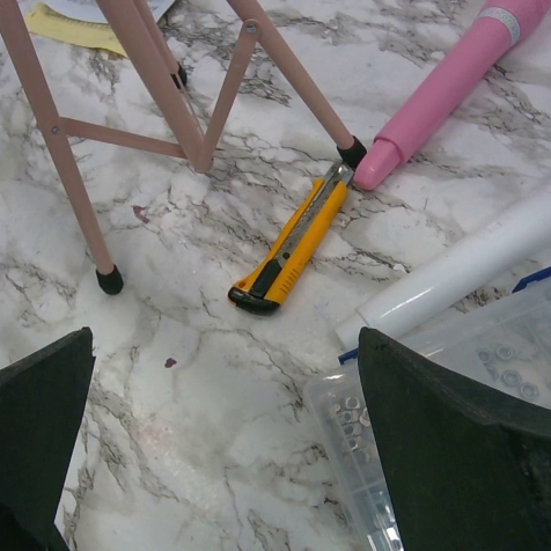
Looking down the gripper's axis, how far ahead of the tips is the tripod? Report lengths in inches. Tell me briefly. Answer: 8.5 in in the pointing direction.
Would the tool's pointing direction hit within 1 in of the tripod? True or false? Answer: False
